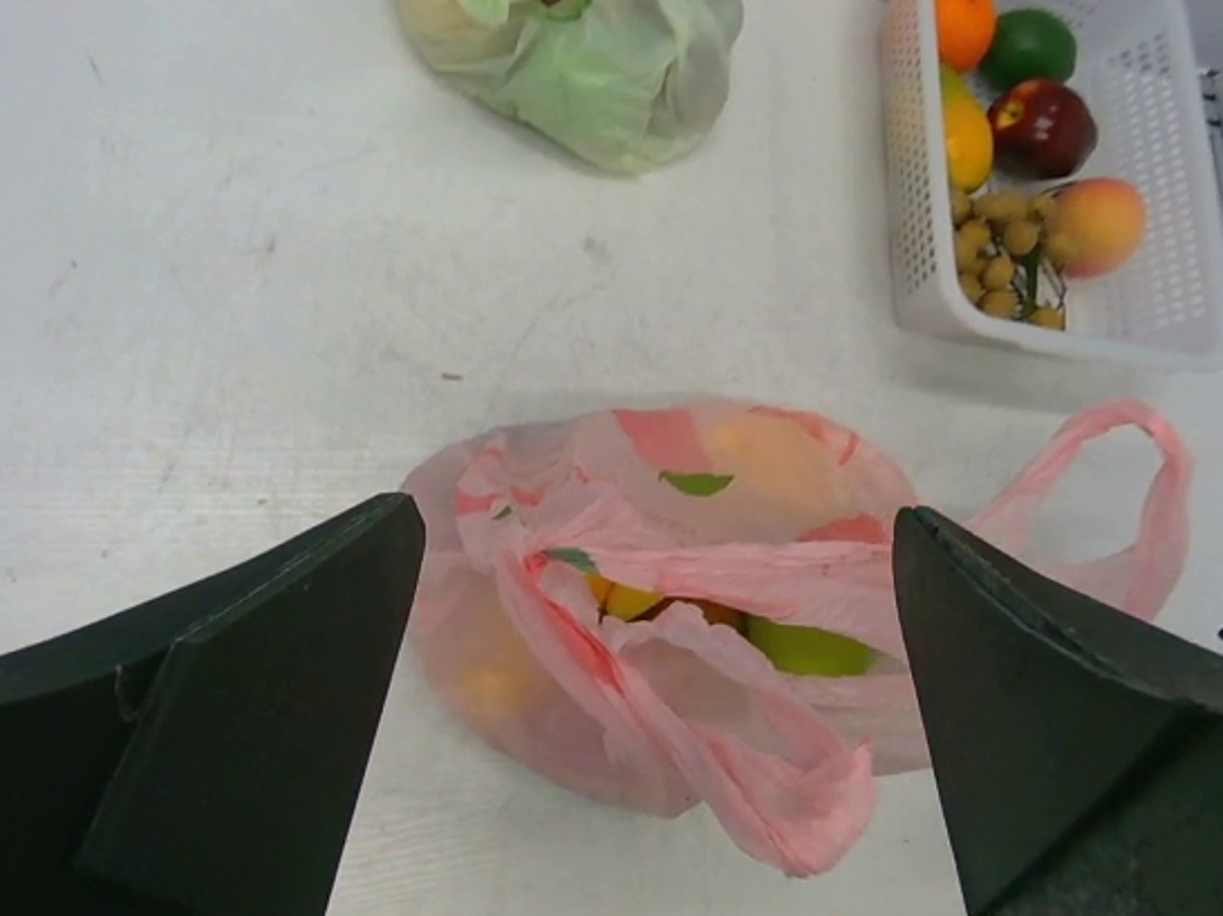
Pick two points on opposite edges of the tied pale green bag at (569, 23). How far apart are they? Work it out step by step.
Real span: about 20.8 cm
Opposite edges: (402, 23), (740, 23)
Span in the image = 740 - 402 = 338 px
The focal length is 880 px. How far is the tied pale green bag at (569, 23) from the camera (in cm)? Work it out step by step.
Distance from the camera = focal length * real span / span in the image = 880 * 20.8 / 338 = 54.2 cm
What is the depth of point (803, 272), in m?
0.631
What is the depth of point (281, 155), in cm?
51.0
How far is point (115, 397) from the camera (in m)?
0.450
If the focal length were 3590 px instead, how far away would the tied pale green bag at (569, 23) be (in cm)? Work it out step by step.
Distance from the camera = focal length * real span / span in the image = 3590 * 20.8 / 338 = 220.9 cm
